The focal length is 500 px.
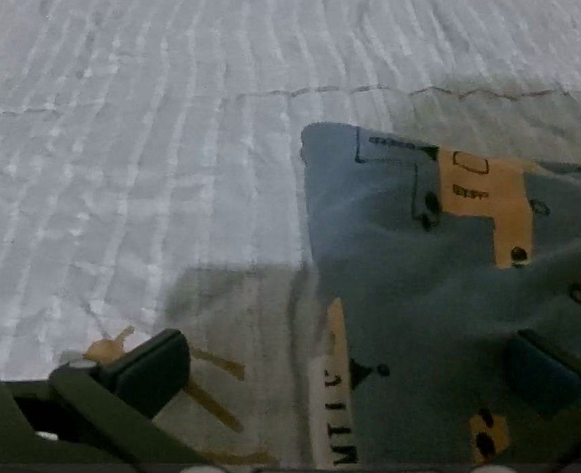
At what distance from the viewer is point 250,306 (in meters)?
0.173

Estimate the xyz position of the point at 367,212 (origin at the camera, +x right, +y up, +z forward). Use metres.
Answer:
(0.028, 0.009, 0.177)

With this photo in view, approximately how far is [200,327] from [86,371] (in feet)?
0.229

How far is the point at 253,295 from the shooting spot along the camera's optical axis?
177mm

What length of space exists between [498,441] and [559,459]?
6.9 cm

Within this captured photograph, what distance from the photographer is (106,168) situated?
0.764 ft

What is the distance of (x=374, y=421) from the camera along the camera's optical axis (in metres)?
0.127

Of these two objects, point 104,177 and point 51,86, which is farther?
point 51,86

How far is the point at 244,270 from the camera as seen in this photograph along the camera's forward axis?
186mm

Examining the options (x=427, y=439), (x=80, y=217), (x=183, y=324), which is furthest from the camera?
(x=80, y=217)

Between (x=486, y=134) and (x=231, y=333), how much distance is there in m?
0.184

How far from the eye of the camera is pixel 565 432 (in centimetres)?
6.8

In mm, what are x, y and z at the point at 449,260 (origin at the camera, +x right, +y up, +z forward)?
(55, -9, 168)

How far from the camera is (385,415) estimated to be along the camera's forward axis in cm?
12.7

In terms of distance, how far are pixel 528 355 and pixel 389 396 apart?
4.0cm

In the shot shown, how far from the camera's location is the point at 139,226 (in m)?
0.205

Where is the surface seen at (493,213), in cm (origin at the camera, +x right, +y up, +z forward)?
(7.9, 0.8, 18.2)

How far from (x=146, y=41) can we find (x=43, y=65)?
0.253 ft

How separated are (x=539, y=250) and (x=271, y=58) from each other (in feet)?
0.686

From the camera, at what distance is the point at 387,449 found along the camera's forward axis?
4.80 inches

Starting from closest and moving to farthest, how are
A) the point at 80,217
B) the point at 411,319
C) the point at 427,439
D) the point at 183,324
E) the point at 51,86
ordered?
the point at 427,439 → the point at 411,319 → the point at 183,324 → the point at 80,217 → the point at 51,86

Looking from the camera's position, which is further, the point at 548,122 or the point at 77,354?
the point at 548,122
